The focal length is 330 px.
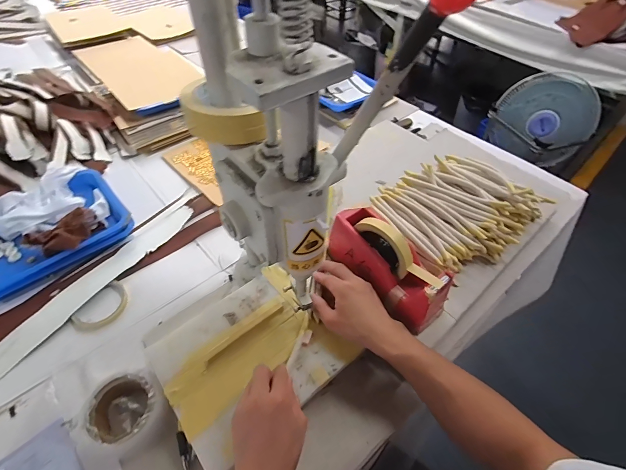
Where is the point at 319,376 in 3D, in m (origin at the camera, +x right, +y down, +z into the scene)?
(0.009, 0.192, 0.442)

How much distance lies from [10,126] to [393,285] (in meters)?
0.86

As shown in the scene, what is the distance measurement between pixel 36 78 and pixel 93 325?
95.2 cm

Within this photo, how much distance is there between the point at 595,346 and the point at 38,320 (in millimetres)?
1474

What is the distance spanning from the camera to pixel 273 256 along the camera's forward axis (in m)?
0.35

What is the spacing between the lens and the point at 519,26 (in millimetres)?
1472

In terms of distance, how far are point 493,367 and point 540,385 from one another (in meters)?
0.16

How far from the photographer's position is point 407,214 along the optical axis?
0.59 metres

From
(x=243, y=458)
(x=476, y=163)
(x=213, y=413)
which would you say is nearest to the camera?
(x=243, y=458)

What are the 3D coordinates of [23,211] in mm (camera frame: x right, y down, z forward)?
(-559, -45, 628)

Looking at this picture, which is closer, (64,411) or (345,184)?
(64,411)

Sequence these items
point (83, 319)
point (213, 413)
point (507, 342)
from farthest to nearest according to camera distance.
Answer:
point (507, 342) > point (83, 319) > point (213, 413)

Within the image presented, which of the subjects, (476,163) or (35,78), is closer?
(476,163)

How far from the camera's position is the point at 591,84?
137.5cm

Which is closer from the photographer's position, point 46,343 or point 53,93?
point 46,343

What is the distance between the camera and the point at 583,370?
42.94 inches

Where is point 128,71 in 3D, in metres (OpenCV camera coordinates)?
(-0.530, -0.469, 0.935)

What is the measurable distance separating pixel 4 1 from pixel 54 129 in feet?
3.27

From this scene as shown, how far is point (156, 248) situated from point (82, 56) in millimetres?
841

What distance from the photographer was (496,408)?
404mm

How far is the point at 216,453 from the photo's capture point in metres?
0.38

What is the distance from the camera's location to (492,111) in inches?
60.03

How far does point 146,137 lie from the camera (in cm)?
82.8
